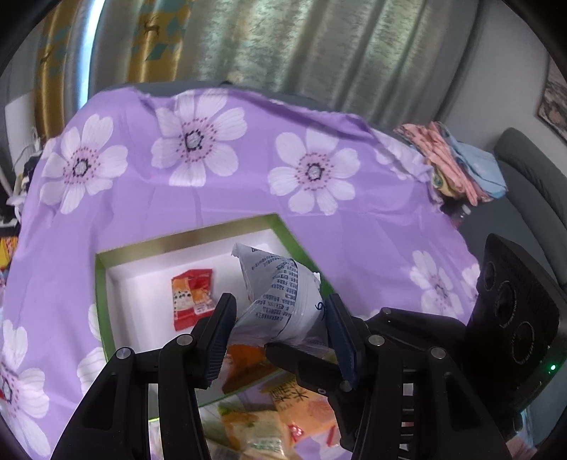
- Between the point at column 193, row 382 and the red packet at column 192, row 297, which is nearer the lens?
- The point at column 193, row 382.
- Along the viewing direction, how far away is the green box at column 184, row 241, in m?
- About 0.271 metres.
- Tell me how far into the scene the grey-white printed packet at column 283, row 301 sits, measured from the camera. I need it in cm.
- About 10.5 centimetres.
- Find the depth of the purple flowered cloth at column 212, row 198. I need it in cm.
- About 42.4 centimetres.
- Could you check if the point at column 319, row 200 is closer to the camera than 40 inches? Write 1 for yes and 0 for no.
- 1
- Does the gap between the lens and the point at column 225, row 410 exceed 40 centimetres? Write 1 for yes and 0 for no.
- 0
